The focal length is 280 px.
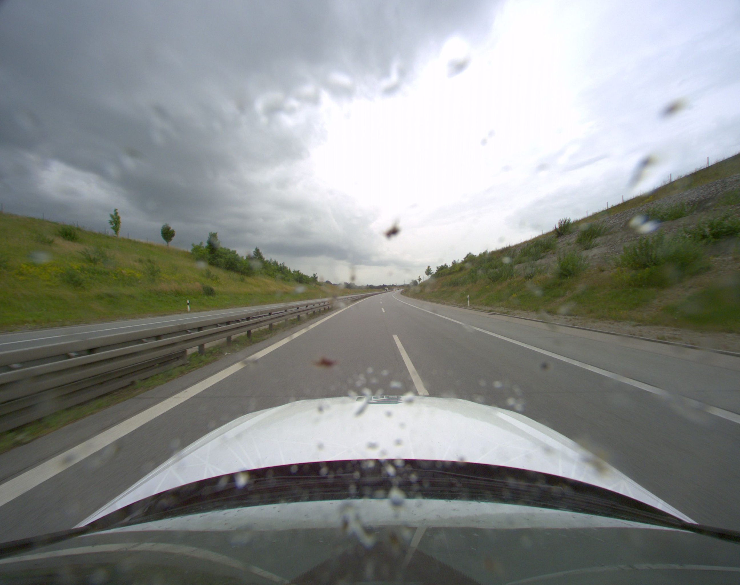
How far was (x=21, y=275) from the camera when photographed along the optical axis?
19.6 meters

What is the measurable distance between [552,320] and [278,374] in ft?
43.5

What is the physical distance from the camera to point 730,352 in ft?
21.4

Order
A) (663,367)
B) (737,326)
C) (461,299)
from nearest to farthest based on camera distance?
(663,367)
(737,326)
(461,299)

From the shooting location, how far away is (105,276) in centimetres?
2627

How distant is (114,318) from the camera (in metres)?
19.6

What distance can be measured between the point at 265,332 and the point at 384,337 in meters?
5.07

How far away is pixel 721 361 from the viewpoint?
5.91 m

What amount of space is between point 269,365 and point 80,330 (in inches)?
584

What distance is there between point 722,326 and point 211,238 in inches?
2668

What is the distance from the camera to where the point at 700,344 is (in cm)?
729

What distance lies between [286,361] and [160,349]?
7.71ft

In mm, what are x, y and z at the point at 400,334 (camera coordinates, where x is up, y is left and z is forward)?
(-1547, -891, 9918)

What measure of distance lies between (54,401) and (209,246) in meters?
63.5

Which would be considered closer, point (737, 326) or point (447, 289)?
point (737, 326)

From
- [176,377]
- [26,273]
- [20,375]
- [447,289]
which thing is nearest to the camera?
[20,375]

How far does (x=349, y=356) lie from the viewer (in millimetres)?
6699

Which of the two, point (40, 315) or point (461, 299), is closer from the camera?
point (40, 315)

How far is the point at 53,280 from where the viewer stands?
20.7 meters

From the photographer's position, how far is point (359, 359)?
247 inches

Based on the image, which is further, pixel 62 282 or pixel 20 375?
pixel 62 282

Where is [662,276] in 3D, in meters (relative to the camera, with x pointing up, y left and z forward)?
(0.64, -12.82, 12.36)

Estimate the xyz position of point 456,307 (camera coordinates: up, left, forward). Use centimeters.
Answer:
(-160, -779, 2640)
